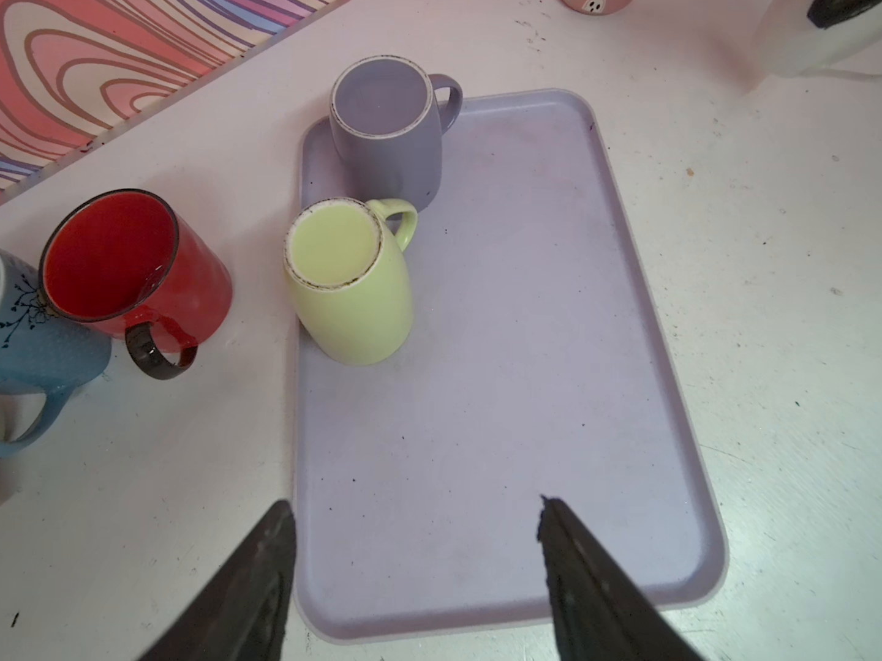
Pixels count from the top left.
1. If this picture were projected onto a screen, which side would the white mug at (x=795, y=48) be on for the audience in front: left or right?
right
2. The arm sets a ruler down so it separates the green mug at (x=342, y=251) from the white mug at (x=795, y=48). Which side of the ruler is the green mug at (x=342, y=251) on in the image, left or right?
left
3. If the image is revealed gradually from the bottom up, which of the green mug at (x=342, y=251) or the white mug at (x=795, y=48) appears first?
the green mug
